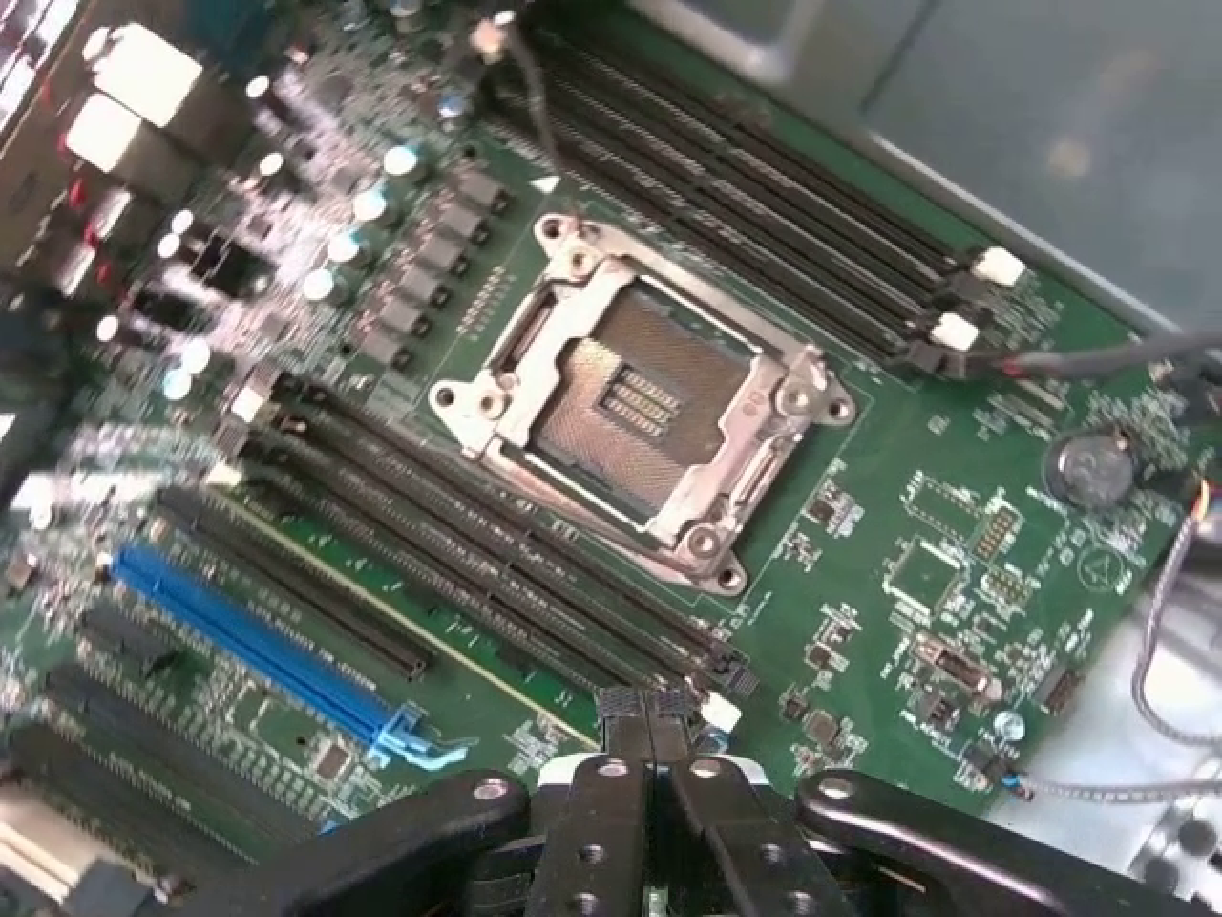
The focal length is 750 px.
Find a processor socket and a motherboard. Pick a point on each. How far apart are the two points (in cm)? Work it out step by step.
Processor socket: pixel (642, 405), depth ≈ 21.0 cm
Motherboard: pixel (478, 419), depth ≈ 20.9 cm
Difference in the image plane ≈ 4.6 cm
Depth difference = 21.0 - 20.9 = 0.1 cm
Total distance = √(difference in the image plane² + depth difference²) = √(4.6² + 0.1²) = 4.6 cm
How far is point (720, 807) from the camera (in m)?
0.098
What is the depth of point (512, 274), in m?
0.213
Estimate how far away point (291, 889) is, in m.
0.077
